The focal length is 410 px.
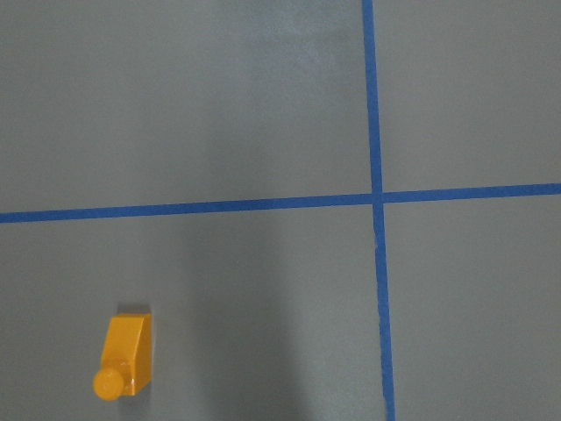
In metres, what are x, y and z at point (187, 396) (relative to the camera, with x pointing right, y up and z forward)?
(-0.088, -0.175, 0.379)

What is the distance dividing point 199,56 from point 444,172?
25.6cm

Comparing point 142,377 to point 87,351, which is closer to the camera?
point 142,377

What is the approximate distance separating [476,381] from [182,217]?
306mm

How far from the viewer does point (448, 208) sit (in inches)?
14.50

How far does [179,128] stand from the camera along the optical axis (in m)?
0.39

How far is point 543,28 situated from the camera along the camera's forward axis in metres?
0.37

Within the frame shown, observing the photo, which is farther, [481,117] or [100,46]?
[100,46]

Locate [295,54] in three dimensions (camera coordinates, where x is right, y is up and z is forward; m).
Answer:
(0.013, 0.146, 0.384)

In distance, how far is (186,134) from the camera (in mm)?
388

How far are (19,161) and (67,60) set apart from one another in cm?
11.0

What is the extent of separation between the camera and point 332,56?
381 millimetres

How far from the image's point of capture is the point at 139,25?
0.40 metres

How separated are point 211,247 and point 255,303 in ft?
0.22

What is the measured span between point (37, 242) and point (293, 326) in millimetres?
261

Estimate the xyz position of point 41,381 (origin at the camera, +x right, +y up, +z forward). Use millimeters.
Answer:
(-231, -166, 389)

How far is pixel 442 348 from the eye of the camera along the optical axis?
36.4 centimetres

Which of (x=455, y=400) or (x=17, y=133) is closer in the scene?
(x=455, y=400)

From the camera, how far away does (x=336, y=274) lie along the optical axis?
1.225 feet

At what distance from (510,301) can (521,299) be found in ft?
0.03

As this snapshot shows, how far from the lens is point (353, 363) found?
14.53 inches
